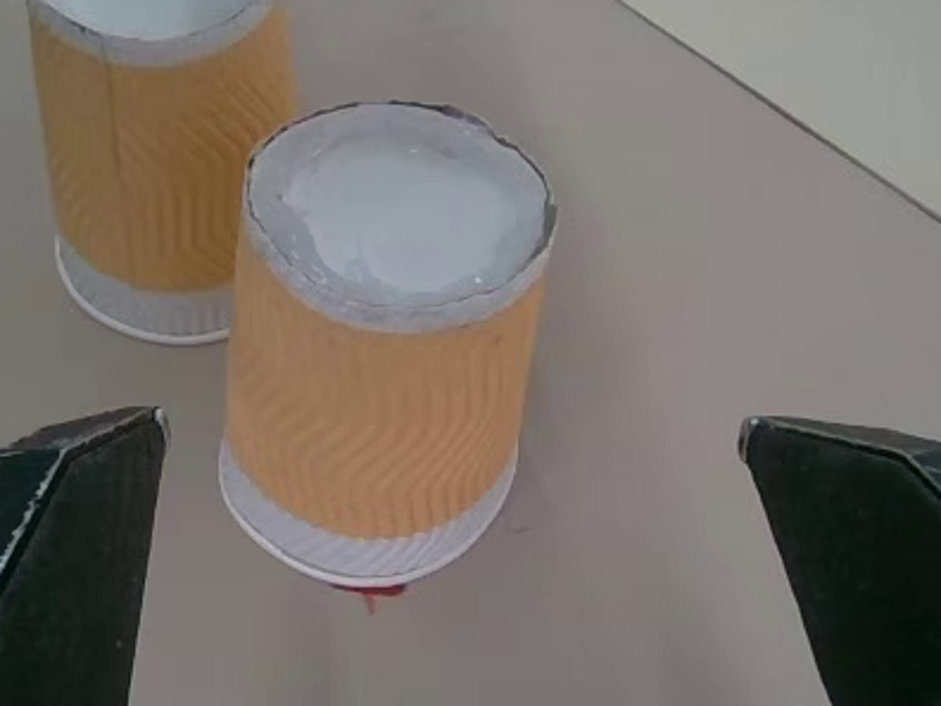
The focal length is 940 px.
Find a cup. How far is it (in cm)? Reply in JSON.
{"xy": [160, 43], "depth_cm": 19.3}
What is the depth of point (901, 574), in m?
0.075
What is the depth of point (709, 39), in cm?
35.6
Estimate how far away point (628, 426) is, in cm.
24.5
